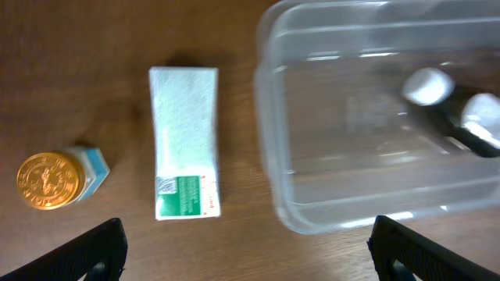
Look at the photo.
### What's the physical length of the white-and-green carton box located at (185, 140)? Round it.
0.12 m

### camera to the small gold-capped jar located at (51, 179) distance pls
Round it.
0.17 m

### I want to know how far the white-and-green carton box located at (185, 140) is from the camera. Round it.
0.20 m

